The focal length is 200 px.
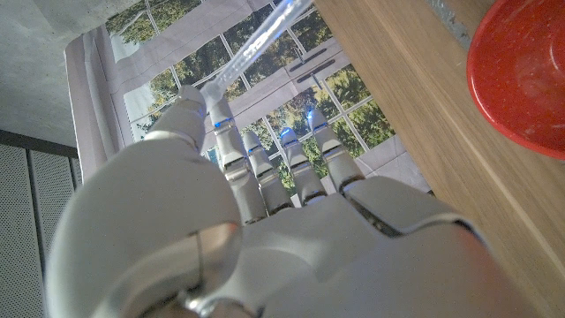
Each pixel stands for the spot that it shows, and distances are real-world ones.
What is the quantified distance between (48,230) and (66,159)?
440 millimetres

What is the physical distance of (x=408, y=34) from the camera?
0.350m

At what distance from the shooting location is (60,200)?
1105 millimetres

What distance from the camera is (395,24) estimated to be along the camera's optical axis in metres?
0.368

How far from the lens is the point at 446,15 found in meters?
0.280

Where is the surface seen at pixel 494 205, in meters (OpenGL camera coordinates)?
(0.373, -0.066, -0.339)

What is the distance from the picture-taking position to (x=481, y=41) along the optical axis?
21.1 cm

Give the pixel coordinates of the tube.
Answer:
[264, 35]

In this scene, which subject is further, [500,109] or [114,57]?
[114,57]

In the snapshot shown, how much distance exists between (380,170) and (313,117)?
41.0cm

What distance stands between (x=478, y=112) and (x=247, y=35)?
2.038ft

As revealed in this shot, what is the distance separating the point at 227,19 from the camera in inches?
26.67

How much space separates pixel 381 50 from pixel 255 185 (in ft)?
1.490

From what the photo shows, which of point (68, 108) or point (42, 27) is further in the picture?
point (68, 108)

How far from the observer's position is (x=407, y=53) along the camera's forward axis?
372 millimetres

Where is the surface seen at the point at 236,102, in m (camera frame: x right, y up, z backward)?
(-0.129, 0.170, -0.605)

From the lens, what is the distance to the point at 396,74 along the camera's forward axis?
0.420m

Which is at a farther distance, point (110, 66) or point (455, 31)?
point (110, 66)
